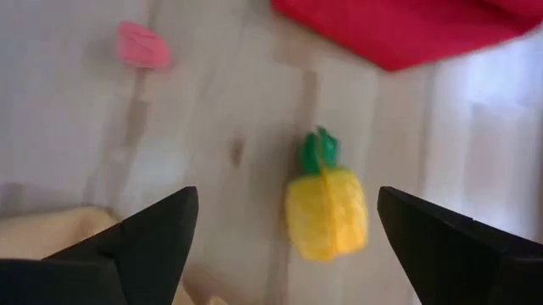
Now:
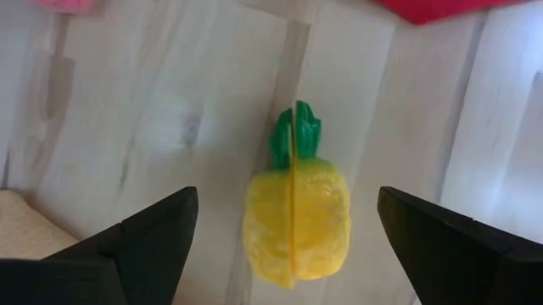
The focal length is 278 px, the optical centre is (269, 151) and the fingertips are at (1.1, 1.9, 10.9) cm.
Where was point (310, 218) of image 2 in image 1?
[341, 205]
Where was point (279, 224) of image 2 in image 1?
[320, 210]
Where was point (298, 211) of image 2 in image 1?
[332, 201]
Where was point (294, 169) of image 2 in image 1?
[325, 172]
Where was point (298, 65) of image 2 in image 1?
[312, 101]
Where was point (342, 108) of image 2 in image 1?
[347, 131]
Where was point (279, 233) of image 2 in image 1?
[320, 217]
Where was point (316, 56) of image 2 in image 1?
[325, 94]
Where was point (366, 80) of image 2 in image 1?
[361, 111]
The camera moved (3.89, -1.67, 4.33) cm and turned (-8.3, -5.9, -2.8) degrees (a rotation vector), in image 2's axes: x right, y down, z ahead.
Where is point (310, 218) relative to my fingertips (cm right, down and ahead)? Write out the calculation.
Same point in image 1: (341, 205)
Lens distortion: small
Without the rotation = (341, 205) rotated by (8.3, 5.9, 2.8) degrees = (369, 169)
Shift in x = 369 - 310 = 59 px
Pixels from centre = 369 - 269 = 100 px
Depth = (focal length * move right - pixels from centre * move ahead) / shift = (278 * 3.89 - 100 * 4.33) / 59 = (1081.42 - 433) / 59 = 648.42 / 59 = 11.0 cm
Right of the camera = (x - centre x) * depth / focal length = (310 - 269) * 11.0 / 278 = 1.6 cm
Down from the camera = (y - centre y) * depth / focal length = (218 - 151) * 11.0 / 278 = 2.7 cm
From the fingertips = (right, down, depth) - fingertips = (1.6, 2.7, 11.0) - (1.1, 1.9, 10.9) = (0.5, 0.8, 0.1) cm
Between the fingers? yes
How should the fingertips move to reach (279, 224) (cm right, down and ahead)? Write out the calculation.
Same point in image 1: (320, 210)
Lens distortion: small
Without the rotation = (320, 210) rotated by (8.3, 5.9, 2.8) degrees = (347, 173)
Shift in x = 347 - 279 = 68 px
Pixels from centre = 347 - 269 = 78 px
Depth = (focal length * move right - pixels from centre * move ahead) / shift = (278 * 3.89 - 78 * 4.33) / 68 = (1081.42 - 337.74) / 68 = 743.68 / 68 = 10.9 cm
Right of the camera = (x - centre x) * depth / focal length = (279 - 269) * 10.9 / 278 = 0.4 cm
Down from the camera = (y - centre y) * depth / focal length = (224 - 151) * 10.9 / 278 = 2.9 cm
From the fingertips = (right, down, depth) - fingertips = (0.4, 2.9, 10.9) - (1.1, 1.9, 10.9) = (-0.7, 1.0, 0.0) cm
Between the fingers? yes
